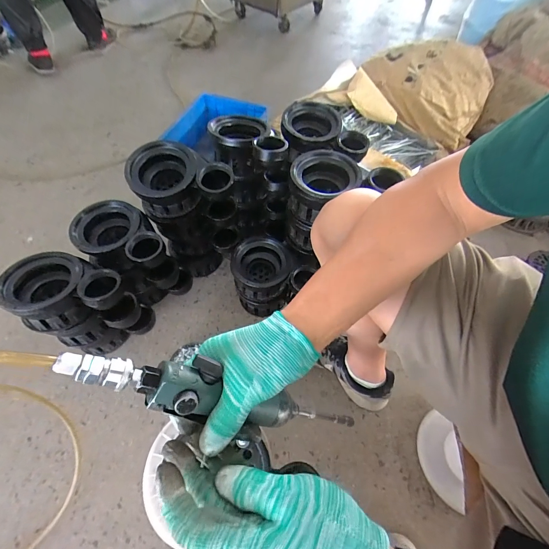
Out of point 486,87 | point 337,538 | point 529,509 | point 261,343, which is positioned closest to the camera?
point 337,538

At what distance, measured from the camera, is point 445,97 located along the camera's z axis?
108.9 cm

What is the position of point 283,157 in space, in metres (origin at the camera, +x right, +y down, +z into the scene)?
(0.019, -0.246, 0.630)

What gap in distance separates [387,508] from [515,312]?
0.507 m

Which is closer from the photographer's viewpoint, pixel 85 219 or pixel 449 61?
pixel 85 219

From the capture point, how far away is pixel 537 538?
0.310 meters

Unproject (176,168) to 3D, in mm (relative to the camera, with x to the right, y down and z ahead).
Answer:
(-219, -238, 670)

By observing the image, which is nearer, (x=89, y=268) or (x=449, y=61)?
(x=89, y=268)

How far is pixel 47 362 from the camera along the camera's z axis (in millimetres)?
207

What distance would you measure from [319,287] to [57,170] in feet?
4.014

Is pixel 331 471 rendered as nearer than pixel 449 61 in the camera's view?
Yes

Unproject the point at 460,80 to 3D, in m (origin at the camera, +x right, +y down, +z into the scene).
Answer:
(0.677, -0.704, 1.085)

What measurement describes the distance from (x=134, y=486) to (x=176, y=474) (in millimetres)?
525

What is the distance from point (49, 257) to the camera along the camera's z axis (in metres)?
0.608

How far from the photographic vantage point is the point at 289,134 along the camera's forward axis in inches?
27.54

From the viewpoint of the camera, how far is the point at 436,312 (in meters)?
0.397

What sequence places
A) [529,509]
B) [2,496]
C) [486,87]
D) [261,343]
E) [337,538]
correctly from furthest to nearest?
[486,87], [2,496], [529,509], [261,343], [337,538]

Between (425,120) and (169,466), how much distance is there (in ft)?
4.211

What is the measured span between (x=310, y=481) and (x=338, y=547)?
39 mm

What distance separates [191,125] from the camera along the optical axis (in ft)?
3.953

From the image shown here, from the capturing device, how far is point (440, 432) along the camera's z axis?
66.9 centimetres

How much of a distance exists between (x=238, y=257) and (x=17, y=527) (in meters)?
0.683

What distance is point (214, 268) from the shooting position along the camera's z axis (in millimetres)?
882
